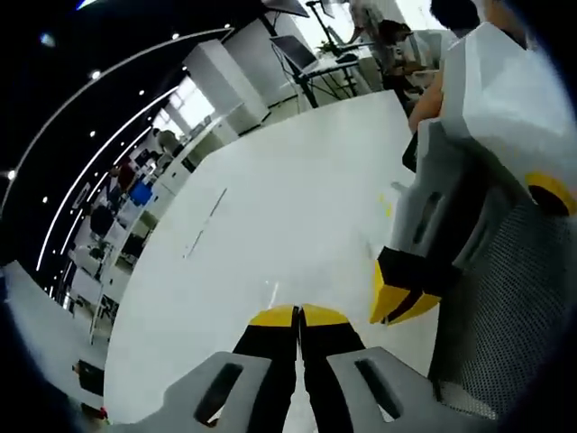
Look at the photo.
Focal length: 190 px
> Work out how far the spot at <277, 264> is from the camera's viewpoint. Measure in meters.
0.319 m.
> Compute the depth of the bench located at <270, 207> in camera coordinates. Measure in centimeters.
42.8 cm.
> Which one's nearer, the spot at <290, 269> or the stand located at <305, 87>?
The spot at <290, 269>.
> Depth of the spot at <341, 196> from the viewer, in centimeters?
34.4 cm.
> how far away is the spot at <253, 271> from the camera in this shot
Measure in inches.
13.2 in.
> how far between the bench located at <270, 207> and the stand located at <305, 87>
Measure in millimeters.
730 mm.
